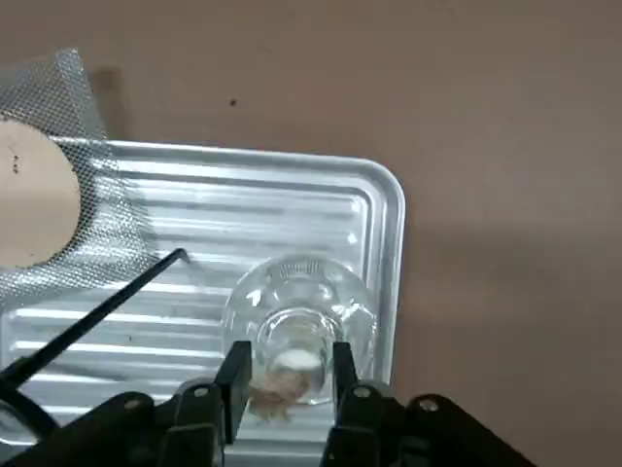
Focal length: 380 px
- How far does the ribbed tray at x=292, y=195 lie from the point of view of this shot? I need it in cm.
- 22.6 cm
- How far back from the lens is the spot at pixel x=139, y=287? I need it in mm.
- 205 mm
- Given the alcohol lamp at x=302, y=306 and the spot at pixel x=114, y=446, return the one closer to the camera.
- The spot at pixel x=114, y=446
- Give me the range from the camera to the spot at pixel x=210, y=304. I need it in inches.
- 9.1 in
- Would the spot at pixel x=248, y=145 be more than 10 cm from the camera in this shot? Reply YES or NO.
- YES
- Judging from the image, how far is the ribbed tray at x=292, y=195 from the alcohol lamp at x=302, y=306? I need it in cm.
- 7.6 cm
